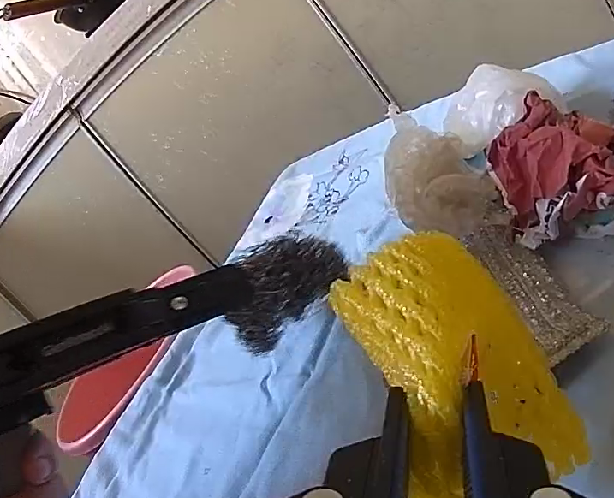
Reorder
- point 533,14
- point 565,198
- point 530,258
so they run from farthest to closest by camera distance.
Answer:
1. point 533,14
2. point 530,258
3. point 565,198

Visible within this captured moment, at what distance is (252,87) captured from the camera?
76.3 cm

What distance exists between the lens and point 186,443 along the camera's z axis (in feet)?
0.980

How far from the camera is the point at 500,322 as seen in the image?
0.124 m

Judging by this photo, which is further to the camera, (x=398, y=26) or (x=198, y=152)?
(x=198, y=152)

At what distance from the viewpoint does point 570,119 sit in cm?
18.7

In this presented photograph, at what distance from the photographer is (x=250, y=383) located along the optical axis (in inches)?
11.70

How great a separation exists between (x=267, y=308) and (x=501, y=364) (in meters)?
0.137

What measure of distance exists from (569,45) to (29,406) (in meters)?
0.843

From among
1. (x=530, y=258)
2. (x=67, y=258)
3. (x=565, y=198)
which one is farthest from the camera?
(x=67, y=258)

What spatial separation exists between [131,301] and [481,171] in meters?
0.144

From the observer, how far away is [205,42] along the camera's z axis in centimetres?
73.1

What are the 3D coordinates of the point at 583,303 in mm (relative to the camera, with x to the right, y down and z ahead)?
(100, 20, 172)

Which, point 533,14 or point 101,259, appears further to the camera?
point 101,259

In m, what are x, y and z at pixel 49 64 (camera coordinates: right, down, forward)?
(-0.739, -0.496, 1.276)

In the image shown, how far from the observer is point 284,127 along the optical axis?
2.597 ft

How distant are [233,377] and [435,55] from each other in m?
0.606

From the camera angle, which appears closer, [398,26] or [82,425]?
[82,425]

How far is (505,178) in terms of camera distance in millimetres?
195

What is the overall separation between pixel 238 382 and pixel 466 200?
18.0 centimetres

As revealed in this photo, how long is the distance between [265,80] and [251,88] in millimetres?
24

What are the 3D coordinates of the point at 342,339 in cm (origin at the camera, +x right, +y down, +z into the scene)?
(1.7, 4.6, 26.5)

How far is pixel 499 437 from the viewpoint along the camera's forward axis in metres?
0.093
